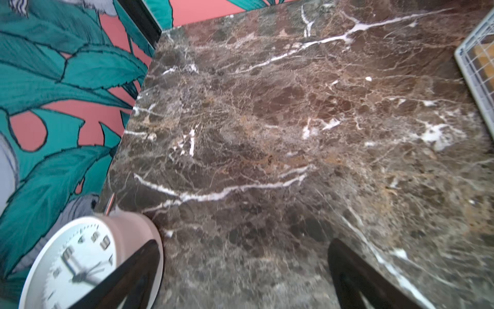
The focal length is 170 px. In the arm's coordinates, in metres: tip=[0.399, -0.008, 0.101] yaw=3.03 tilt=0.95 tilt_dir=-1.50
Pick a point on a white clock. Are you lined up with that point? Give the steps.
White clock: pixel (93, 243)
Going straight down, the gripper lands at: (264, 244)
Gap right in the image ≈ -0.161 m
Gap up in the image ≈ 0.000 m
Image right, in the arm's axes = (cos(yaw), sin(yaw)) = (cos(3.03), sin(3.03)) = (-0.994, 0.111)
Image up, in the arm's axes = (-sin(yaw), cos(yaw)) = (-0.111, -0.994)
Move = gap right * image right + gap up * image up = -0.161 * (-0.994, 0.111) + 0.000 * (-0.111, -0.994) = (0.160, -0.018) m
New position = tip + move = (0.399, -0.008) + (0.160, -0.018) = (0.559, -0.026) m
Distance to move = sqrt(0.160^2 + (-0.018)^2) = 0.161 m
Lined up (within 0.02 m)? 0.161 >= 0.02, so no
